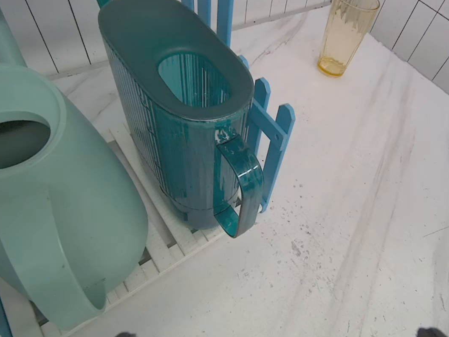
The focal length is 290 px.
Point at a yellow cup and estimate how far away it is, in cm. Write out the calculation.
Location: (354, 9)
Endpoints: (326, 26), (363, 36)
Size in pixels = √((363 - 326)² + (36 - 26)²) = 38 px
True size ≈ 6.7 cm
Depth = focal length × true size / size in pixels = 290 × 6.7 / 38 = 51.1 cm
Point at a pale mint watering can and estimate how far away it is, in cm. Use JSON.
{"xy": [34, 186], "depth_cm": 17.6}
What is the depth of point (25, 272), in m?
0.163
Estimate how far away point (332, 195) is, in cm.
43.2
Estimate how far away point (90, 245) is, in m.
0.219
